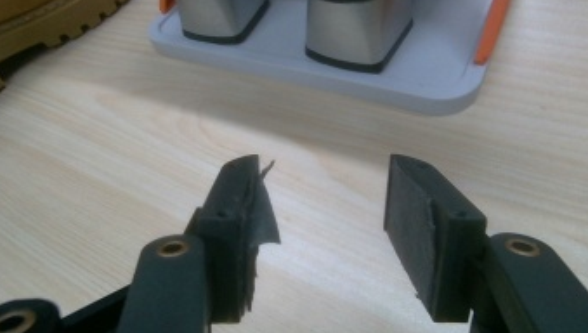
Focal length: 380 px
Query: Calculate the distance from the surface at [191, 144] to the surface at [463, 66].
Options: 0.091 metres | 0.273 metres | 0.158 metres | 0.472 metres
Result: 0.158 metres
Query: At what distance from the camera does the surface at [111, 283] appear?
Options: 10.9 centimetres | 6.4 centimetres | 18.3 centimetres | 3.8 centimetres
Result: 18.3 centimetres
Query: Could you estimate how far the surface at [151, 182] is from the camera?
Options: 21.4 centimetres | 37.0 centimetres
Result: 21.4 centimetres
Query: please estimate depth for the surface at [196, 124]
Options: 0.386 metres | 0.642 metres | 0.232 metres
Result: 0.232 metres
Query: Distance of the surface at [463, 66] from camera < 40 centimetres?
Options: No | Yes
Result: Yes
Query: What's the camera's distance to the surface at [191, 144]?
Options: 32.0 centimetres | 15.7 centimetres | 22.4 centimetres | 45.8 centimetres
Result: 22.4 centimetres
